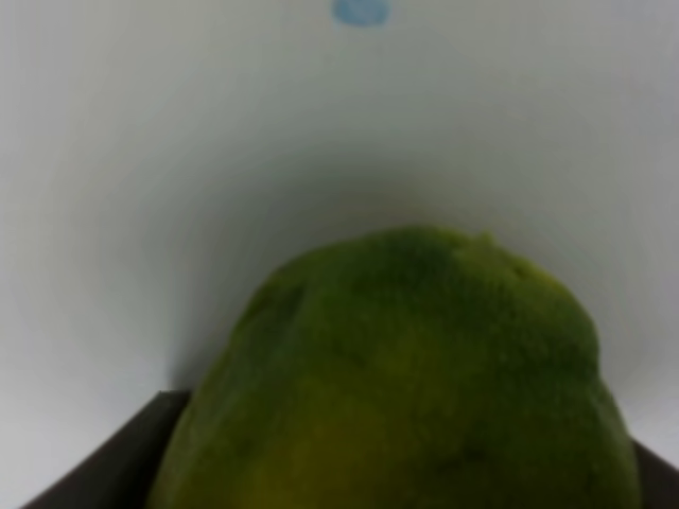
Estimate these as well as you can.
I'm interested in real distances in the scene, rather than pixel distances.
How distant is pixel x=38, y=462 from pixel x=190, y=113? -> Around 5.7cm, point to point.
Give the depth of pixel x=245, y=290 relative to the camera. -> Around 11.9cm.
Estimate the distance that separates pixel x=65, y=161 and pixel x=245, y=290. -> Somewhere around 3.8cm.
